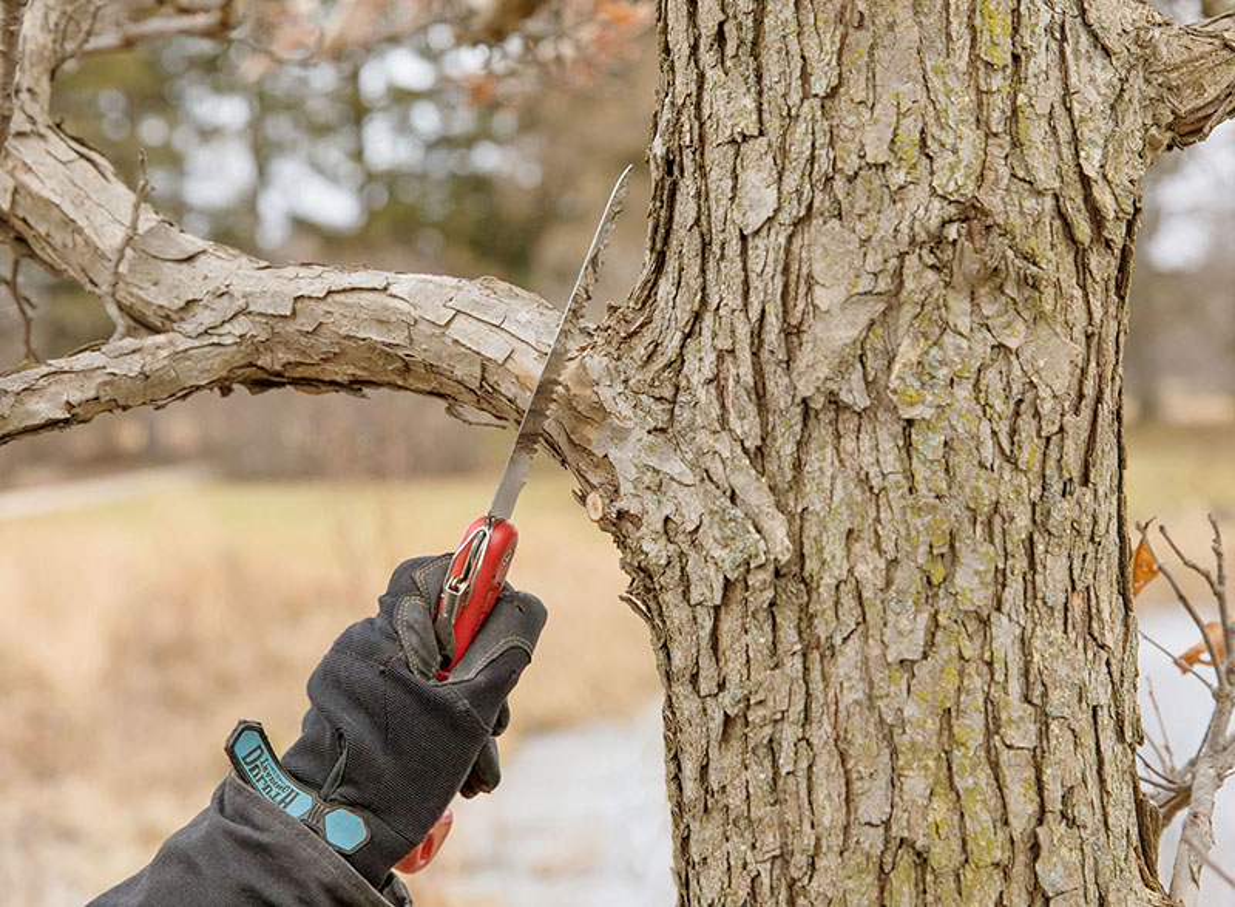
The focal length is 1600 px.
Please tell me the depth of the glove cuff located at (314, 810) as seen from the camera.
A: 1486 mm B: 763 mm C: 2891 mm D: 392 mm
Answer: B
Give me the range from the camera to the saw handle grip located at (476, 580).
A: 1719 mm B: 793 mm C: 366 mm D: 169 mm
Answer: B
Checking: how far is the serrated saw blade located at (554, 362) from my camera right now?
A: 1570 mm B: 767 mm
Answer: B
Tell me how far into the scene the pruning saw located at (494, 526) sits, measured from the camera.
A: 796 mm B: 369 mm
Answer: A
